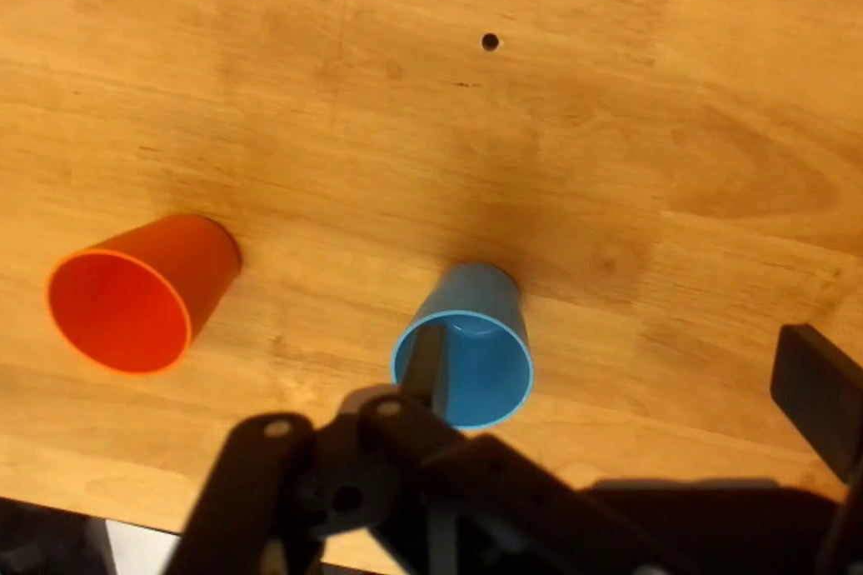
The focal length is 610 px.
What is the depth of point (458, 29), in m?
0.332
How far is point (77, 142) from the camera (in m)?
0.374
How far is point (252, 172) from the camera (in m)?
0.375
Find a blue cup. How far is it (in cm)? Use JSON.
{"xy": [472, 301], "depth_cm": 31.9}
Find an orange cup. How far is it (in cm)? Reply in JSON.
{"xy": [135, 288], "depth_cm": 38.4}
